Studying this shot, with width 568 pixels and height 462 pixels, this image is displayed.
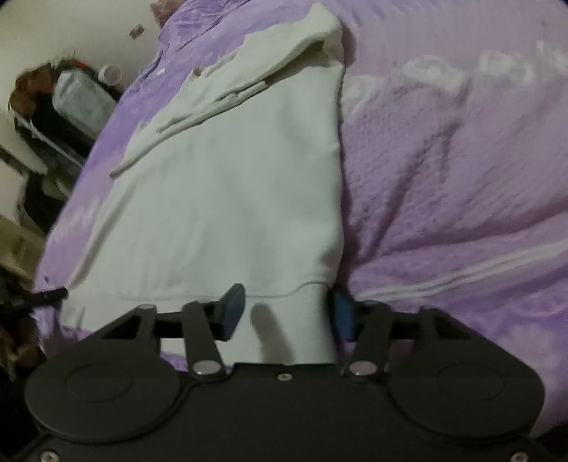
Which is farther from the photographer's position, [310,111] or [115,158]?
[115,158]

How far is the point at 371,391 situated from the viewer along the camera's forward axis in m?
0.048

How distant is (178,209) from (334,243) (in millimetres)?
187

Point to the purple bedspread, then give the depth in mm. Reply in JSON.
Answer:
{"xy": [462, 178], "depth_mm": 138}

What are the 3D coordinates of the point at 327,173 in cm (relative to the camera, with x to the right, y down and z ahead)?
(3.0, -4.1, 18.2)

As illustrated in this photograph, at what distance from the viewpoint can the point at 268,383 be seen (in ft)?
0.174

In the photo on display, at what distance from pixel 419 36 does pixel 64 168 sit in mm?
2640

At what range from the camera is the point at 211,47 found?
67.4cm

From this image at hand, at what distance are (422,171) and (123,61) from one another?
305.8 centimetres

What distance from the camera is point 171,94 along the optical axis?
0.611m

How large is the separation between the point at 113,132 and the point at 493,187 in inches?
43.31

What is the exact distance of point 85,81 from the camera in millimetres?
1298

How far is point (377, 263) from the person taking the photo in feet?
0.486

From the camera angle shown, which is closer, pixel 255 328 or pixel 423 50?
pixel 255 328

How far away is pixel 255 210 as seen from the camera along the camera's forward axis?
20.4cm

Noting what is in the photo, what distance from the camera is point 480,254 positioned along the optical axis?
11.8 cm

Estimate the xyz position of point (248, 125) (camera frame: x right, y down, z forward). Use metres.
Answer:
(-0.041, -0.115, 0.272)

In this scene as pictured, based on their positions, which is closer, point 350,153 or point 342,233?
point 342,233
